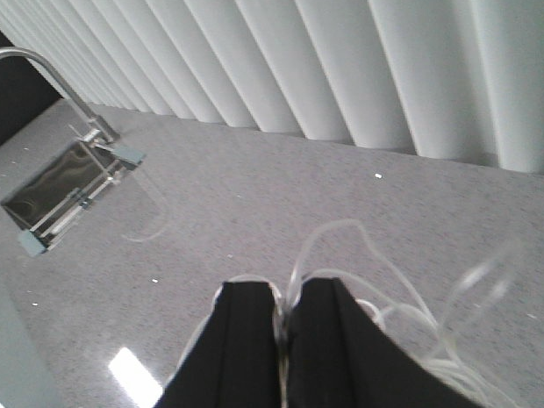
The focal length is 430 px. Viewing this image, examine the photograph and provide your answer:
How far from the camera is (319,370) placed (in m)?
0.078

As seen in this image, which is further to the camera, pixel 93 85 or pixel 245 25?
pixel 93 85

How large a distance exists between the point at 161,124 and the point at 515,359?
1123 millimetres

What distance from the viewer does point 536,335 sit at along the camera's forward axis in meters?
0.449

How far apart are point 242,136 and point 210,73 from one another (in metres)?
0.160

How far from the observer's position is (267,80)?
0.885m

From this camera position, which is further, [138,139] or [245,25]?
[138,139]

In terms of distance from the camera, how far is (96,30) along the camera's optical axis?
116.6 centimetres

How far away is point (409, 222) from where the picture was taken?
0.624 meters

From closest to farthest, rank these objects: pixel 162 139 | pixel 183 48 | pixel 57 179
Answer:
pixel 183 48 < pixel 162 139 < pixel 57 179

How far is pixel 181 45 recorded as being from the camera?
37.07 inches

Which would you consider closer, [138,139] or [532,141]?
[532,141]

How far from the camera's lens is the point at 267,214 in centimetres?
77.7

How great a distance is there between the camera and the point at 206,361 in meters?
0.078

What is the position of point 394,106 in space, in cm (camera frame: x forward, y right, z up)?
(71.3, 20.2, 16.1)

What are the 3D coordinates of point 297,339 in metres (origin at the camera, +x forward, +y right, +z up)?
(0.087, 0.005, -0.027)

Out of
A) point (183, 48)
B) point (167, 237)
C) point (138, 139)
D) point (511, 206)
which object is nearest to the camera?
point (511, 206)

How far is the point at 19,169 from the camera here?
1.644 meters

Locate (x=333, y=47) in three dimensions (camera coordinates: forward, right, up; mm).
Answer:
(669, 96, 243)

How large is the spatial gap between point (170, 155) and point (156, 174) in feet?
0.230

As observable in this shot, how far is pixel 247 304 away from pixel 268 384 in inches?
1.00

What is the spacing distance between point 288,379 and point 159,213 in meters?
0.904

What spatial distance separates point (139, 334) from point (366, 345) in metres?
0.691
